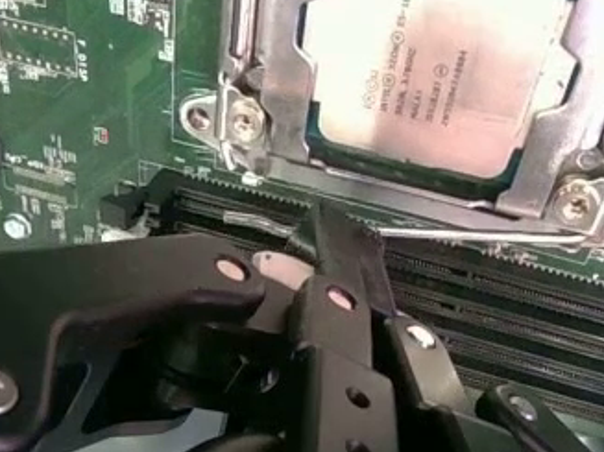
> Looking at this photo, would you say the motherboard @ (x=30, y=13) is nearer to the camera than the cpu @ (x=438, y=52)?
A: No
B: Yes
A: No
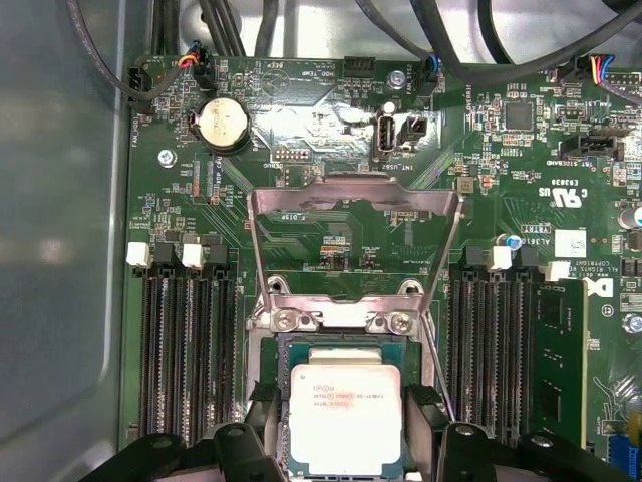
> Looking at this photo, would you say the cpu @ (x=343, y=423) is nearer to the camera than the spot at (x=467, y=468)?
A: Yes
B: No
B: No
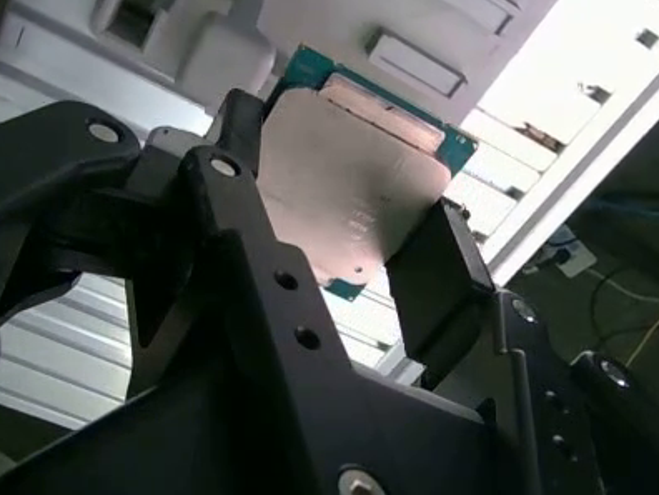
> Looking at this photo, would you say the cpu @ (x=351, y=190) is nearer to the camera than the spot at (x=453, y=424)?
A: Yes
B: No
B: No
